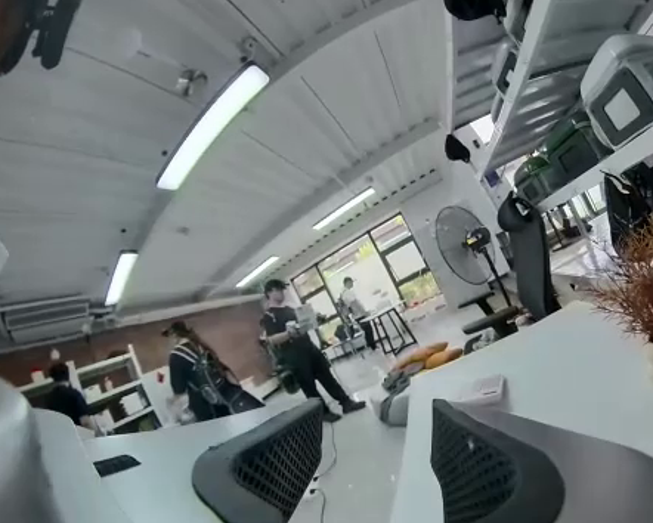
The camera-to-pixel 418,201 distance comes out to 4.3m.
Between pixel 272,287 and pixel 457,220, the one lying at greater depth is pixel 272,287.
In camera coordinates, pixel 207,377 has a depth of 1.5m.
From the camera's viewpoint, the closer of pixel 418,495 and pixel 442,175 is pixel 418,495.
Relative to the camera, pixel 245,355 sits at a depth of 4.4m.
